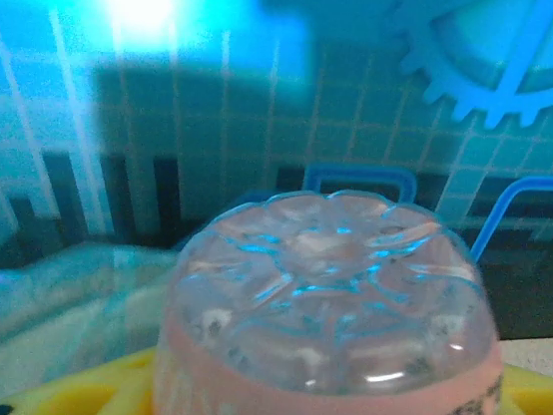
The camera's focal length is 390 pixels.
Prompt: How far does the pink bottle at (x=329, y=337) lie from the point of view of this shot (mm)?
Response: 64 mm

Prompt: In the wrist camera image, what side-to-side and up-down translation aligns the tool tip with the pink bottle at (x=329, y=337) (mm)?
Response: right by 3 mm; up by 27 mm

